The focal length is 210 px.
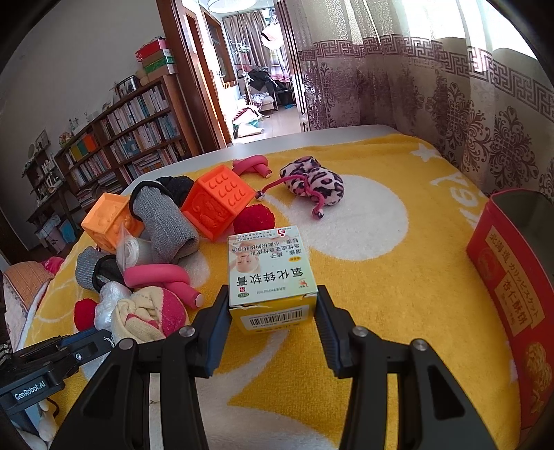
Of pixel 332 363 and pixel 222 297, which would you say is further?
pixel 222 297

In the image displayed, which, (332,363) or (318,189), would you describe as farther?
(318,189)

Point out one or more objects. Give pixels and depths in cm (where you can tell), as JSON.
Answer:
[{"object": "small medicine box", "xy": [270, 273], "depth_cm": 11.0}, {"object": "red container", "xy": [509, 277]}]

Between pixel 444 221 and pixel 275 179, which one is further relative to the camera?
pixel 275 179

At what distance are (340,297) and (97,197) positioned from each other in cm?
238.8

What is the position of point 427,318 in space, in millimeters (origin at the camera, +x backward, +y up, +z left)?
(-117, -61, -115)

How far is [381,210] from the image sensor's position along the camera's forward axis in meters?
0.215

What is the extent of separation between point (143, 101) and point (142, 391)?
1.833 m

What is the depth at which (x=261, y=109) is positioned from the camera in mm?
3615

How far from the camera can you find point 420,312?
122 millimetres

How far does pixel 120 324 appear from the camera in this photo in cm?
10.9

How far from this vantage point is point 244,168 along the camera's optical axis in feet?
1.101

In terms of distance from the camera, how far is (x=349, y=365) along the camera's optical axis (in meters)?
0.064

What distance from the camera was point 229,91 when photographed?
10.231 feet

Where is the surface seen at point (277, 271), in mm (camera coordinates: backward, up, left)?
(-111, -19, -3)

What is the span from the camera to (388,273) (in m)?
0.156

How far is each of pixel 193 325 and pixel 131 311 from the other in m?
0.079

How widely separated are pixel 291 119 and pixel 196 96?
2.268m
